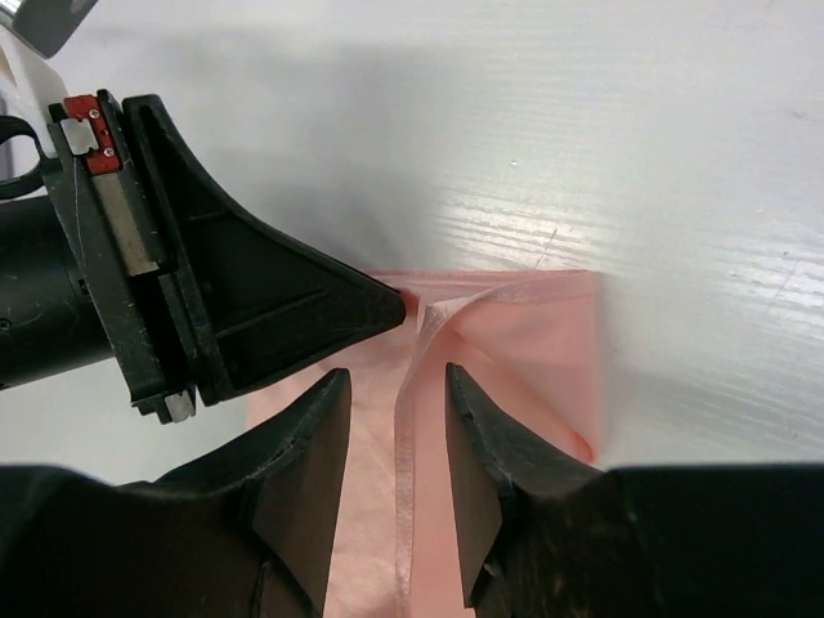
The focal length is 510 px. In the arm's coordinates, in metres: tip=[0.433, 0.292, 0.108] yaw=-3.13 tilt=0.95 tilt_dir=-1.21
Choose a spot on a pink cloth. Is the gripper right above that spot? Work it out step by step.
Pink cloth: at (519, 328)
Spot straight below the gripper: (482, 356)
Gap right in the picture ≈ 0.016 m
Gap up in the picture ≈ 0.012 m
Picture right, in the arm's axes = (cos(yaw), sin(yaw)) = (cos(-3.13), sin(-3.13)) = (-1.000, -0.012)
Picture up, in the arm's axes = (-sin(yaw), cos(yaw)) = (0.012, -1.000)
Move = gap right * picture right + gap up * picture up = 0.016 * (-1.000, -0.012) + 0.012 * (0.012, -1.000) = (-0.016, -0.012) m
Goal = tip + move = (0.433, 0.292) + (-0.016, -0.012) = (0.417, 0.280) m
Length of the move = sqrt((-0.016)^2 + (-0.012)^2) = 0.02000 m
Lined up (within 0.02 m)? 0.02000 >= 0.02, so no
